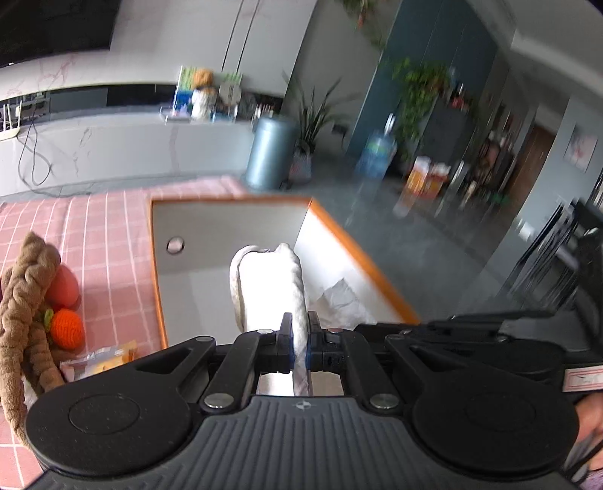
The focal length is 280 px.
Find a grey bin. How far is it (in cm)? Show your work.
Pixel: (271, 157)
Opposite edges: (251, 149), (292, 158)
Apparent span = sqrt((292 - 251)**2 + (158 - 149)**2) = 42 px
Actual span ~ 23.5 cm
Distance = focal length * actual span / apparent span = 280 * 23.5 / 42 = 156.7 cm
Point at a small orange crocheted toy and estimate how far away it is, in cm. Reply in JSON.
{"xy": [66, 323], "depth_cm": 19.1}
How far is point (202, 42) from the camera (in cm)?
120.4
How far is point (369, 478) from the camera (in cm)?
4.1
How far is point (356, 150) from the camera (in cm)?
241.8
